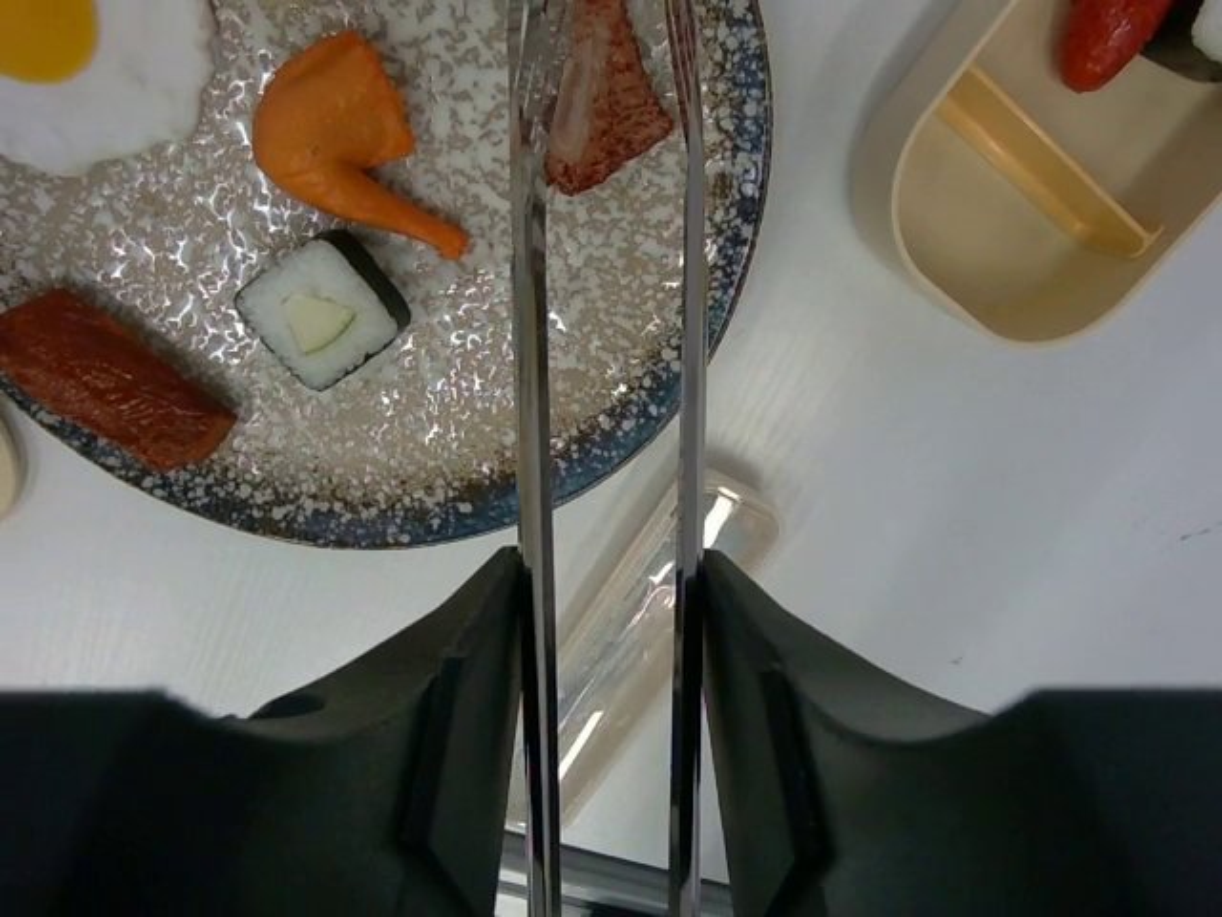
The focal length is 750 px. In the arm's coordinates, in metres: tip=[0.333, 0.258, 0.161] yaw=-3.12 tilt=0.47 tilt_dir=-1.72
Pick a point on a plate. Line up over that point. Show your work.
Plate: pixel (392, 459)
Spot straight below the gripper: (580, 368)
Error right in the picture: about -0.073 m
Error up in the picture: about -0.033 m
Picture right, in the arm's axes = (cos(yaw), sin(yaw)) = (cos(-3.12), sin(-3.12)) = (-1.000, -0.022)
Picture up, in the arm's axes = (-sin(yaw), cos(yaw)) = (0.022, -1.000)
Move = error right * picture right + error up * picture up = -0.073 * (-1.000, -0.022) + (-0.033) * (0.022, -1.000) = (0.072, 0.035) m
Target = tip + move = (0.333, 0.258) + (0.072, 0.035) = (0.405, 0.293) m
Distance to move = sqrt(0.072^2 + 0.035^2) = 0.080 m
Lined up to begin with (within 0.02 m)? 0.080 >= 0.02, so no
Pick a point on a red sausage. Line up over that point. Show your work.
Red sausage: pixel (1110, 33)
Spot straight below the gripper: (580, 368)
Error right in the picture: about 0.166 m
Error up in the picture: about 0.108 m
Picture right, in the arm's axes = (cos(yaw), sin(yaw)) = (cos(-3.12), sin(-3.12)) = (-1.000, -0.022)
Picture up, in the arm's axes = (-sin(yaw), cos(yaw)) = (0.022, -1.000)
Move = error right * picture right + error up * picture up = 0.166 * (-1.000, -0.022) + 0.108 * (0.022, -1.000) = (-0.164, -0.112) m
Target = tip + move = (0.333, 0.258) + (-0.164, -0.112) = (0.169, 0.146) m
Distance to move = sqrt((-0.164)^2 + (-0.112)^2) = 0.199 m
Lined up to begin with (within 0.02 m)? 0.199 >= 0.02, so no
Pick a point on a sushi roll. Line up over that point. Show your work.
Sushi roll: pixel (325, 310)
Spot straight below the gripper: (580, 368)
Error right in the picture: about -0.082 m
Error up in the picture: about 0.029 m
Picture right, in the arm's axes = (cos(yaw), sin(yaw)) = (cos(-3.12), sin(-3.12)) = (-1.000, -0.022)
Picture up, in the arm's axes = (-sin(yaw), cos(yaw)) = (0.022, -1.000)
Move = error right * picture right + error up * picture up = -0.082 * (-1.000, -0.022) + 0.029 * (0.022, -1.000) = (0.083, -0.027) m
Target = tip + move = (0.333, 0.258) + (0.083, -0.027) = (0.416, 0.231) m
Distance to move = sqrt(0.083^2 + (-0.027)^2) = 0.087 m
Lined up to begin with (within 0.02 m)? 0.087 >= 0.02, so no
